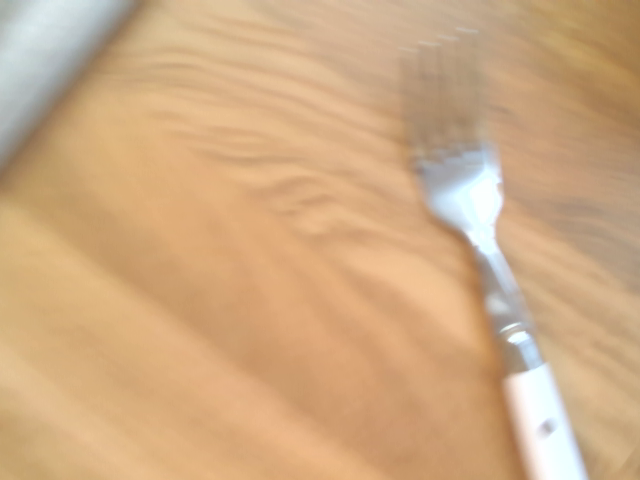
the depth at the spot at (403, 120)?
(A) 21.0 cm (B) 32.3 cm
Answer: A
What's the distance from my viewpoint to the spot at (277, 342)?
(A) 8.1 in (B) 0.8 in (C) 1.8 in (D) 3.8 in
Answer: A
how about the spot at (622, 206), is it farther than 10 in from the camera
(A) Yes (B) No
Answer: B
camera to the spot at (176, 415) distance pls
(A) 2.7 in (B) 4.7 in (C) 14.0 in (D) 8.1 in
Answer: D
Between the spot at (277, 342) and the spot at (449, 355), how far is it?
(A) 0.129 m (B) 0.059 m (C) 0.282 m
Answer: B
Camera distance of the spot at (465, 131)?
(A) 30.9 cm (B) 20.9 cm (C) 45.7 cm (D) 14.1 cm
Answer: B
